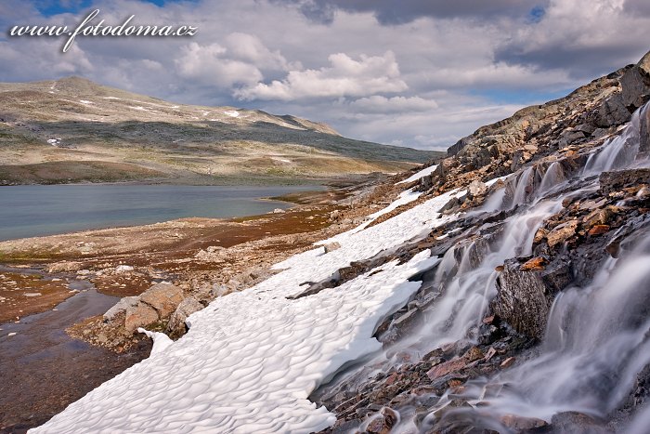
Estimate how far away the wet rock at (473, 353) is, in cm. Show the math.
Opposite edges: (465, 358), (482, 349)
Actual size: about 31.5 cm
Size in pixels = sqrt((482 - 465)^2 + (358 - 349)^2) = 19 px
Focal length: about 410 px
Distance = focal length * actual size / size in pixels = 410 * 31.5 / 19 = 679.7 cm
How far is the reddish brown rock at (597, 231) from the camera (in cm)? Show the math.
Opposite edges: (587, 232), (609, 227)
Actual size: about 38.5 cm
Size in pixels = sqrt((609 - 587)^2 + (232 - 227)^2) = 23 px
Distance = focal length * actual size / size in pixels = 410 * 38.5 / 23 = 686.3 cm
